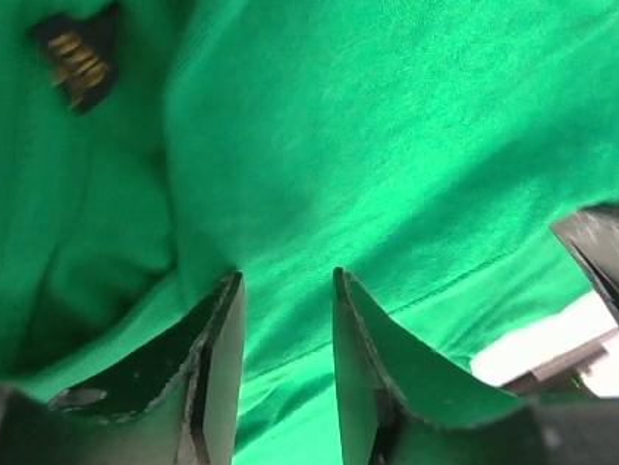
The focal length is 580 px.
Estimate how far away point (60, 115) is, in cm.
9.2
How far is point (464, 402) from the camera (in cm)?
7.0
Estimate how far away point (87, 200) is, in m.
0.108
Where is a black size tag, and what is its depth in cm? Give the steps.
Position in the image: (79, 46)
Endpoints: (74, 17), (111, 89)
Size in pixels = √((111 - 74)² + (89 - 17)²) = 81 px
True size ≈ 1.3 cm
Distance = focal length · true size / size in pixels = 580 · 1.3 / 81 = 9.3 cm
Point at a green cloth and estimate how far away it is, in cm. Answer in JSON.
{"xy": [392, 65], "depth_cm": 12.6}
